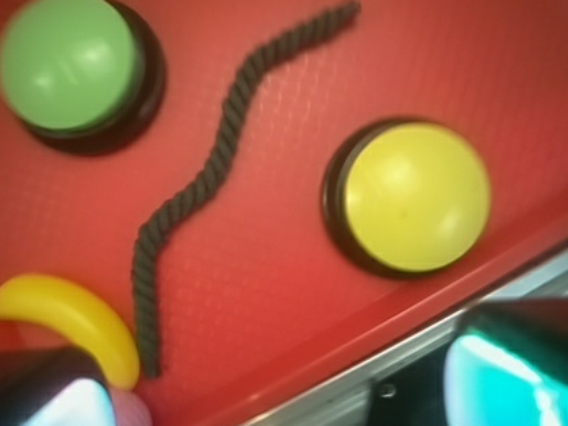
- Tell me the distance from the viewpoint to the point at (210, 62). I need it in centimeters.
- ~25.0 cm.
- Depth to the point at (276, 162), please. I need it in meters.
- ~0.250 m.
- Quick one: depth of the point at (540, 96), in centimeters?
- ~25.1 cm.
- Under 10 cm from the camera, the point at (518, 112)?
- Nope.
